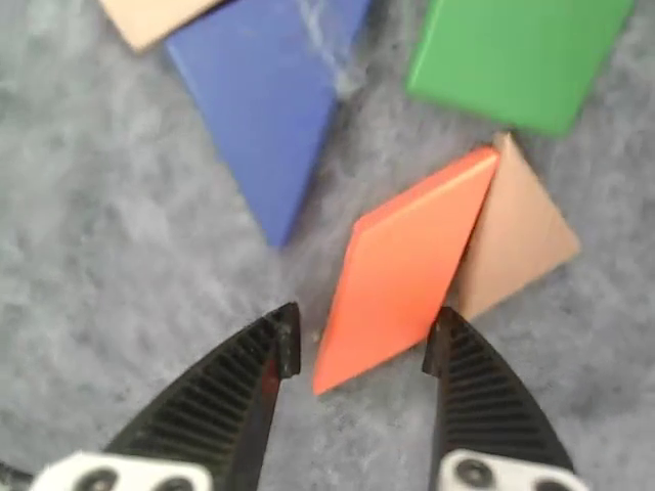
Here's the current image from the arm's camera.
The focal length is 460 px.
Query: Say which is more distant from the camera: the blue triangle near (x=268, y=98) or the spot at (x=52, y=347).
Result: It would be the spot at (x=52, y=347).
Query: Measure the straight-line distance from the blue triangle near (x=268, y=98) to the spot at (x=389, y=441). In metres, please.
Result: Around 0.112 metres.
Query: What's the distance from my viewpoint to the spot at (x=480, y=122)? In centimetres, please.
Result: It's roughly 10.7 centimetres from the lens.
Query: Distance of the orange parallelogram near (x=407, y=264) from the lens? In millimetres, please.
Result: 114 millimetres, roughly.
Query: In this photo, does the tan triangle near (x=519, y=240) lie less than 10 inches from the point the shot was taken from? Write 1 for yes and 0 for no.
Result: 1
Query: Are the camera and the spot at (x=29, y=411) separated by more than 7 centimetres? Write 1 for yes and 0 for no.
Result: 1
